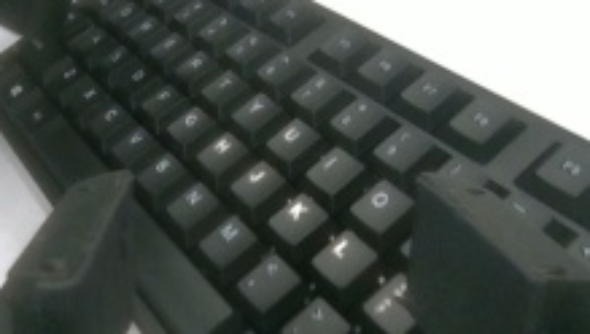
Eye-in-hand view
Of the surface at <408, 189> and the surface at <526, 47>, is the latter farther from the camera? Yes
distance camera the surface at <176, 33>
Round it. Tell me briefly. I'd estimate 24 cm.
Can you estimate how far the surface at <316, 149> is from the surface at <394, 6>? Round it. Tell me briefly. My estimate is 10 cm.
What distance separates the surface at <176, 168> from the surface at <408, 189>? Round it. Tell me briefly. Looks like 7 cm.
